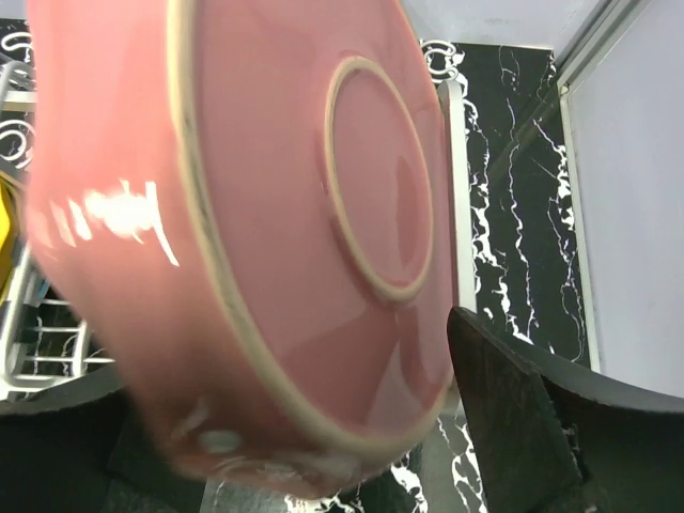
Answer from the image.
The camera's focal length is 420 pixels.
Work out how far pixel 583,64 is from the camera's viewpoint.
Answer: Around 47.5 cm
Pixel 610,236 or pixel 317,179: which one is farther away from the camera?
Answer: Pixel 610,236
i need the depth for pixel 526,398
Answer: Around 8.4 cm
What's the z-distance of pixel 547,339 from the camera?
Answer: Around 40.3 cm
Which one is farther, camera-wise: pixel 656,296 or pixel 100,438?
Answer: Pixel 656,296
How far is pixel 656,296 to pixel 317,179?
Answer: Around 38.7 cm
